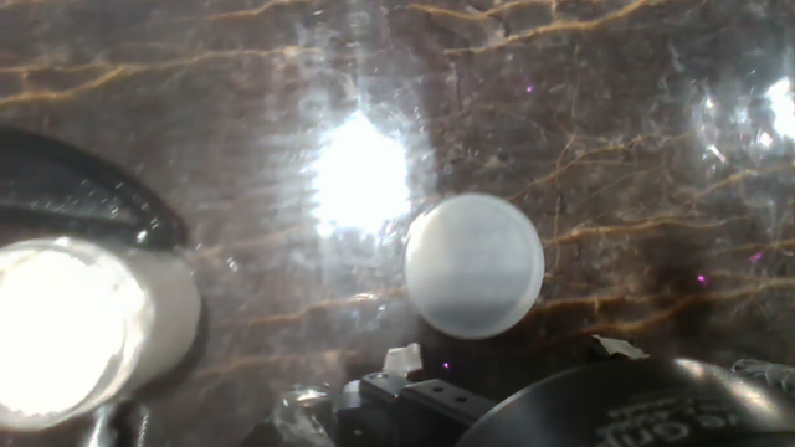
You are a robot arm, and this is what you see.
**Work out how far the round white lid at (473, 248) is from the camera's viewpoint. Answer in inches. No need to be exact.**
Roughly 10 inches from the viewpoint.

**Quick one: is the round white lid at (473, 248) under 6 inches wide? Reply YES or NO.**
YES

